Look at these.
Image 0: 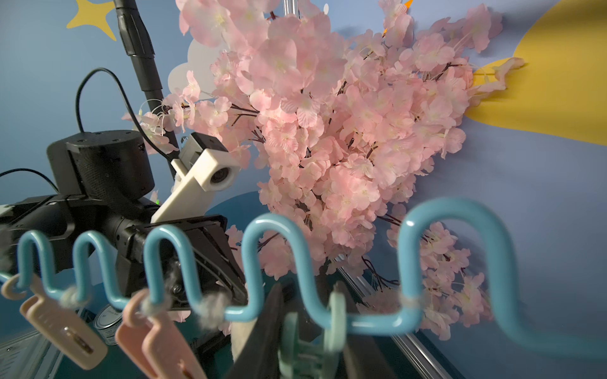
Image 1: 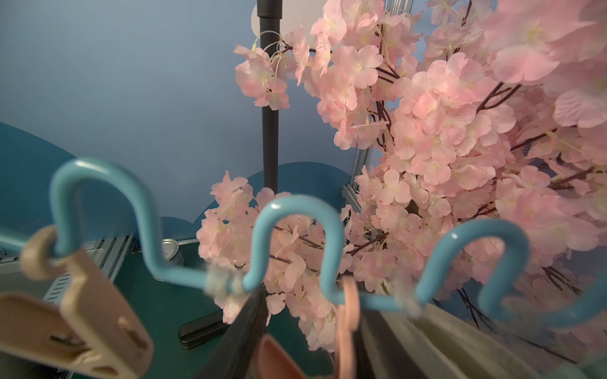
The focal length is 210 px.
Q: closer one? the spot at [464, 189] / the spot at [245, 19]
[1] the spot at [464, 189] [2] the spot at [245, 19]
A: 1
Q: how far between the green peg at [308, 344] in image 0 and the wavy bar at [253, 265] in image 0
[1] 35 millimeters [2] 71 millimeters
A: 1
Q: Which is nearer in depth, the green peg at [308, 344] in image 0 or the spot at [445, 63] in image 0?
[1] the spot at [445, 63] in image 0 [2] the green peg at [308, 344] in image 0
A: 2
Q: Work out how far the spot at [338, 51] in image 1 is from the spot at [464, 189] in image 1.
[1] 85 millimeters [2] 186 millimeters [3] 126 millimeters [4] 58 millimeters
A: 2
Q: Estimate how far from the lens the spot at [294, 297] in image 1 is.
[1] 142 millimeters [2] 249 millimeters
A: 2
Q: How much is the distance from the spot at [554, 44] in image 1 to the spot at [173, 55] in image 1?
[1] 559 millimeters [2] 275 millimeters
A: 1
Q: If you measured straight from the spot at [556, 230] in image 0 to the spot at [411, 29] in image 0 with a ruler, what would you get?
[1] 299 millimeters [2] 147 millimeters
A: 1
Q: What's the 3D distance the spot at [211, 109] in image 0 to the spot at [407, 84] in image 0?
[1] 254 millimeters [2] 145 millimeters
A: 1
